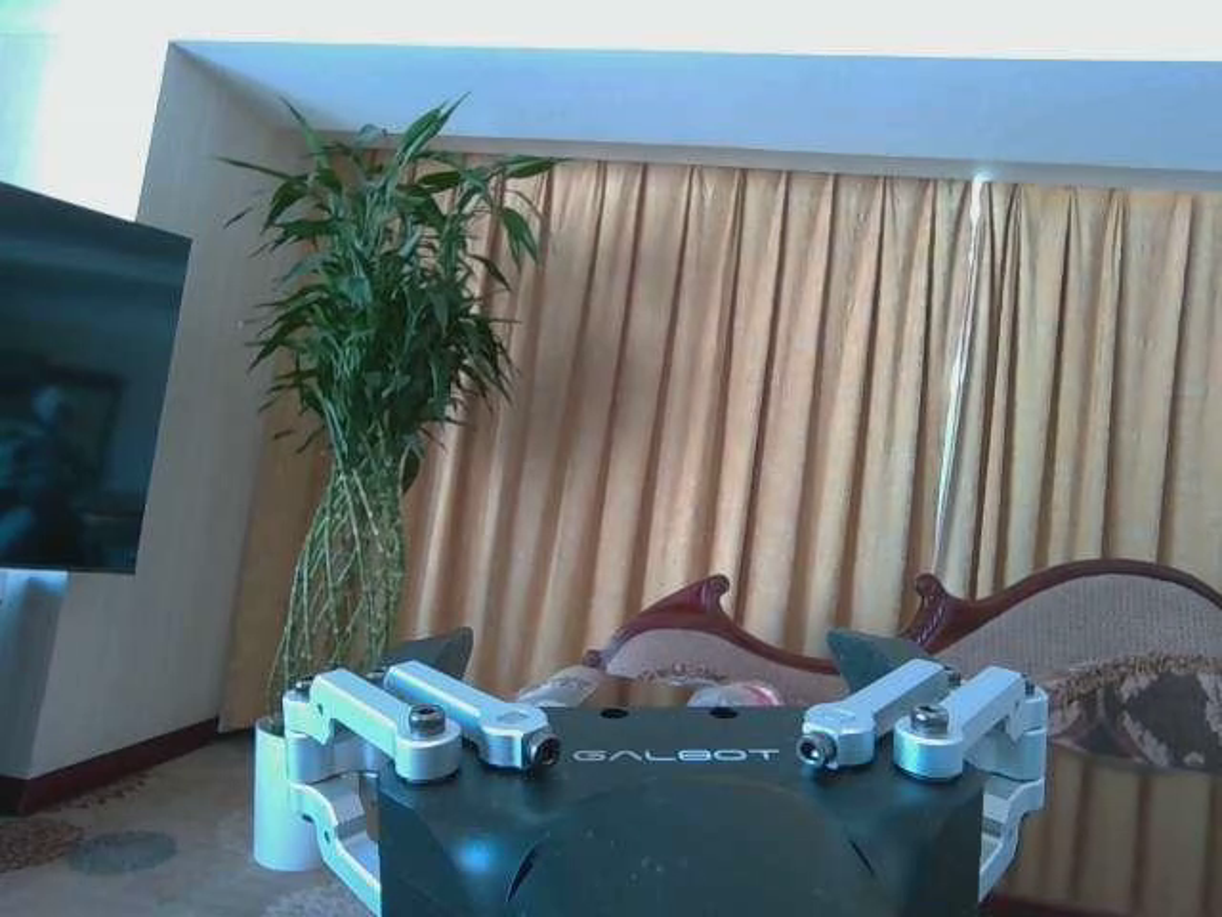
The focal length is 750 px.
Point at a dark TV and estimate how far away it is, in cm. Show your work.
Position in the image: (90, 281)
Endpoints: (94, 213), (94, 570)
Apparent size = 570 − 213 = 357 px
Physical size ≈ 93.3 cm
Distance from the camera = focal length × physical size ÷ apparent size = 750 × 93.3 ÷ 357 = 196.0 cm
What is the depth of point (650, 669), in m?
1.904
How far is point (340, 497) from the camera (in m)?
2.080
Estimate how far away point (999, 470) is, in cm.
251.2
